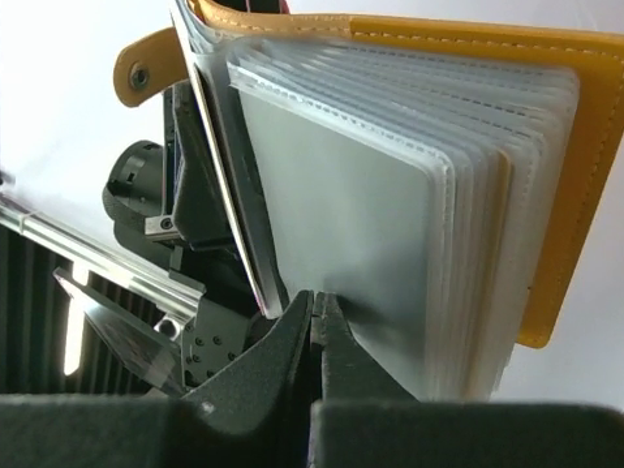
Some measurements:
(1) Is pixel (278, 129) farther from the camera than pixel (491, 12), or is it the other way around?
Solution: pixel (491, 12)
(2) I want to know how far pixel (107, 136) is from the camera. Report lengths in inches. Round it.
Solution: 30 inches
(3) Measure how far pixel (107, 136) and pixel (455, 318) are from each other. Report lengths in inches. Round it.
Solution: 28 inches
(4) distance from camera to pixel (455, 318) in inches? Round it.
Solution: 5 inches
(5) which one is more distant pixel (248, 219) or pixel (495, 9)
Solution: pixel (495, 9)
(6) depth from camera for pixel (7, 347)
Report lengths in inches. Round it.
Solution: 120 inches
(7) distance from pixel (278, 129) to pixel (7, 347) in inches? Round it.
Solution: 134 inches
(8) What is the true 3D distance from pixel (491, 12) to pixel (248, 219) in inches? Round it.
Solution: 19 inches
